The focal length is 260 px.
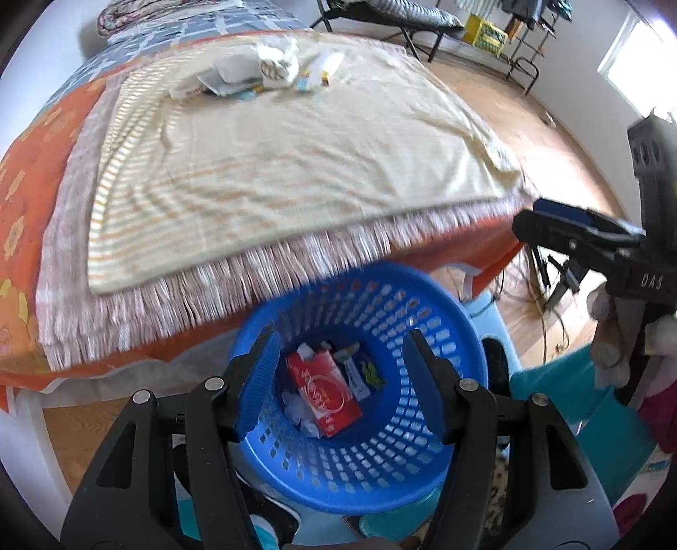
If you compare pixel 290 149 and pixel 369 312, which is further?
pixel 369 312

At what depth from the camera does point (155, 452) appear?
4.4cm

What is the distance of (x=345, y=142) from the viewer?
0.787 ft

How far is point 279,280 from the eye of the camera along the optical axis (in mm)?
176

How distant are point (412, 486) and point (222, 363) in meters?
0.361

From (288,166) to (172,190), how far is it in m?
0.104

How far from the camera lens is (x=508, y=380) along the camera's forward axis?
421 millimetres

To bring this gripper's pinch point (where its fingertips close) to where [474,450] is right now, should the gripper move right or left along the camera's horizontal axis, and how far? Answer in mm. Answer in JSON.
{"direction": "right", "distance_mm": 35}

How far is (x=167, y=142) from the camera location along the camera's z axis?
0.199 meters

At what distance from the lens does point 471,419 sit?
0.059m

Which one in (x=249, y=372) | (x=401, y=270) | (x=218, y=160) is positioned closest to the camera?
(x=249, y=372)

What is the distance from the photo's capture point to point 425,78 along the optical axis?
39.2 centimetres

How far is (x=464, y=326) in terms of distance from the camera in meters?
0.248

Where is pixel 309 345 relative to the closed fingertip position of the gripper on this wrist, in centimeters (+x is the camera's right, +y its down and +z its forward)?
(-5.0, 9.8, 29.7)

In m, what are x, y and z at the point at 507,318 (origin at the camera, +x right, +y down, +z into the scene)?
(0.432, 0.132, 0.563)

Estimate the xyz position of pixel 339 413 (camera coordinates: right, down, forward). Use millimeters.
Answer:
(-1, 239, 381)

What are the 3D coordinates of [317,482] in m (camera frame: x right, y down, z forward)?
(-0.022, 0.211, 0.190)

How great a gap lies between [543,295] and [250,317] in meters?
0.812

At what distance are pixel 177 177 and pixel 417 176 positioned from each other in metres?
0.227

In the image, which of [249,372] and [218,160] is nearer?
[249,372]

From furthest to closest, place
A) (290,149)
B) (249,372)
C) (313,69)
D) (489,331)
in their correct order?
(489,331), (313,69), (290,149), (249,372)

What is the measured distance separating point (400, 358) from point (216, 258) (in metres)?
0.325

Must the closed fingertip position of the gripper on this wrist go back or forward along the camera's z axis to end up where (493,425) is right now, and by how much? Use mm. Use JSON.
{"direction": "back", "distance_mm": 76}

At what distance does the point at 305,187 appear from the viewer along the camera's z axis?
207mm

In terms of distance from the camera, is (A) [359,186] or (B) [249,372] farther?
(A) [359,186]

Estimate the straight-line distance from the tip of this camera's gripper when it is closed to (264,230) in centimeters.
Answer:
9.7

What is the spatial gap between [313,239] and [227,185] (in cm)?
8.6
